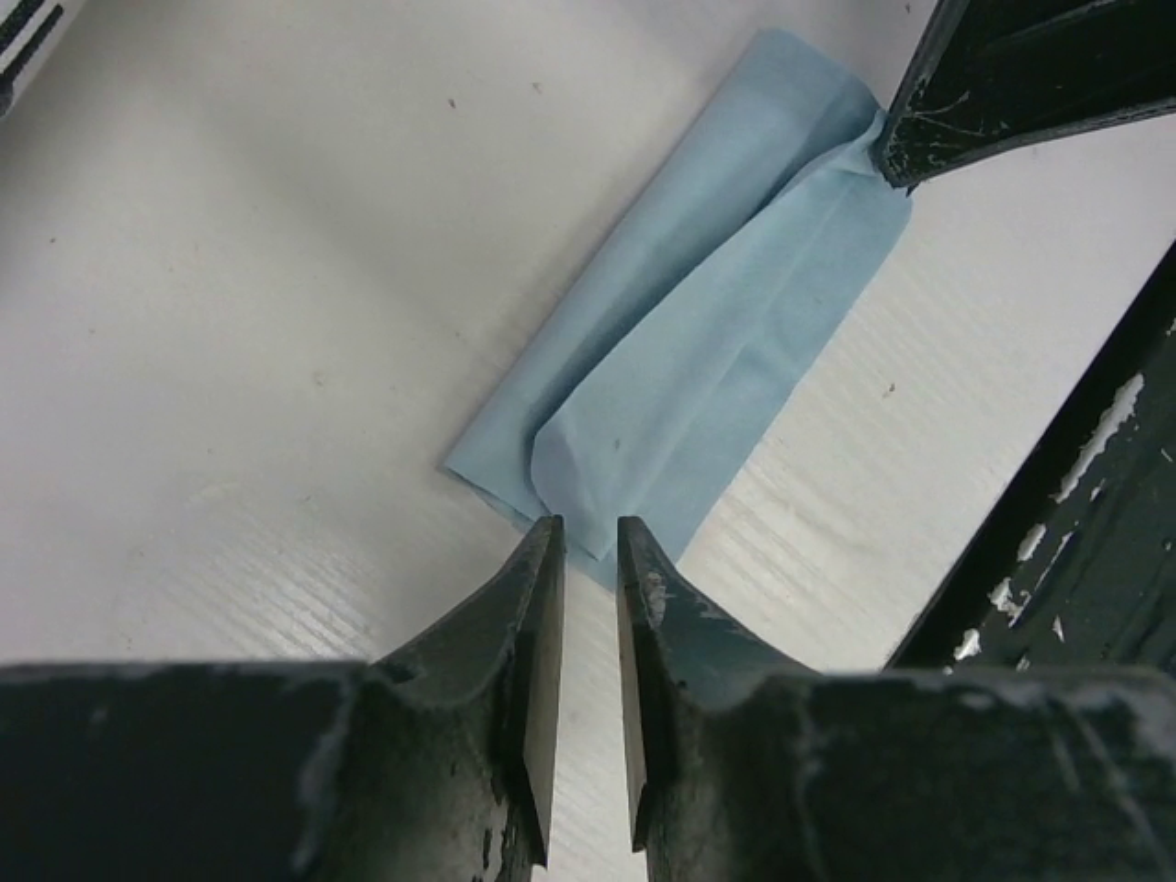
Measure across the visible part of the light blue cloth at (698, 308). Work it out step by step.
Actual size ≈ 5.9 cm
Endpoints: (607, 241), (798, 381)
Size in the image = √((798 − 607)² + (381 − 241)²) = 237 px
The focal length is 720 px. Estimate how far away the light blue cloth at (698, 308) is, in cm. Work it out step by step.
Depth = focal length × actual size / size in the image = 720 × 5.9 / 237 = 17.9 cm
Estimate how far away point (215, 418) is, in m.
0.150
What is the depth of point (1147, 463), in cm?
20.3
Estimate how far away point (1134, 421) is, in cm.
20.3
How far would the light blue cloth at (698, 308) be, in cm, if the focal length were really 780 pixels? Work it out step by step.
Depth = focal length × actual size / size in the image = 780 × 5.9 / 237 = 19.4 cm
